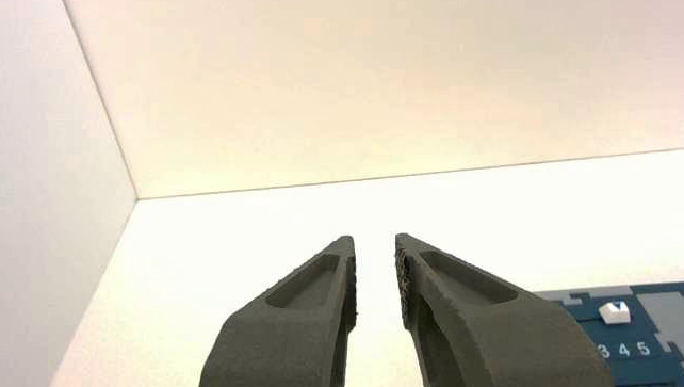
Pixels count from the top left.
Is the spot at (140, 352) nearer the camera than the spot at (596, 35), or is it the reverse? the spot at (140, 352)
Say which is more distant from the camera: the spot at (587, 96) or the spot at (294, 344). the spot at (587, 96)
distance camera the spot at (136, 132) 61.5 cm
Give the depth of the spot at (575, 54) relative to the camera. 58.4 cm
